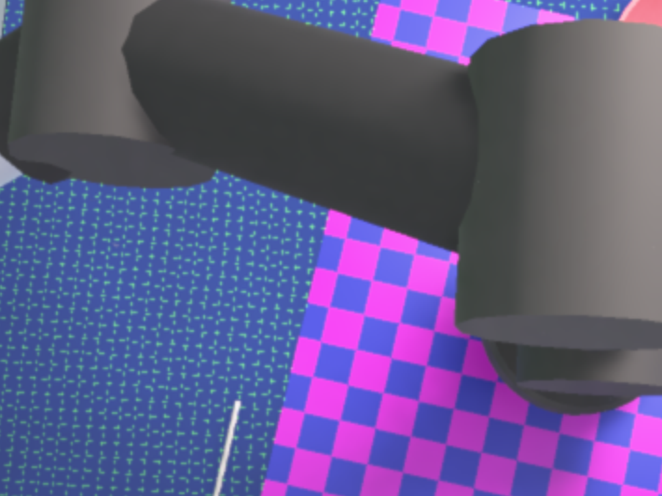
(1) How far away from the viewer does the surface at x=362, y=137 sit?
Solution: approx. 48.3 centimetres
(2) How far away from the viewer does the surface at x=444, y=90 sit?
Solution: approx. 47.4 centimetres
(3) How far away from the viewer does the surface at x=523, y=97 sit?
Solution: approx. 43.7 centimetres
